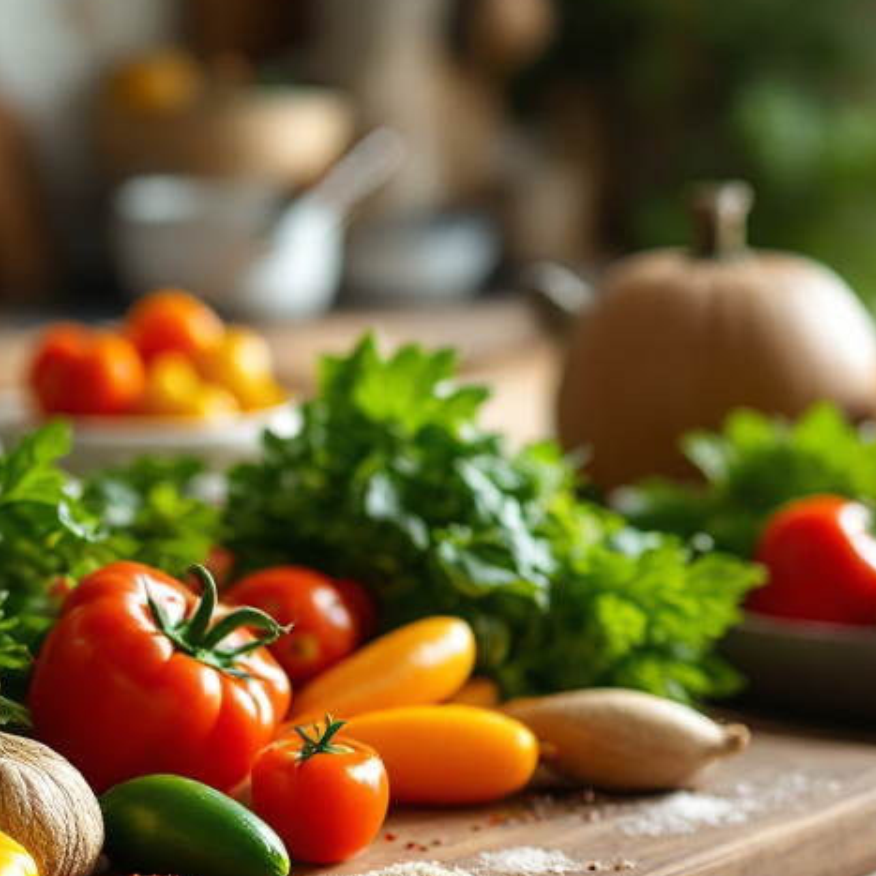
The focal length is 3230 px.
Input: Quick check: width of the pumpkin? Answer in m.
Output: 0.18 meters
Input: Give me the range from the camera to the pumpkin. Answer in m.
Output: 1.81 meters
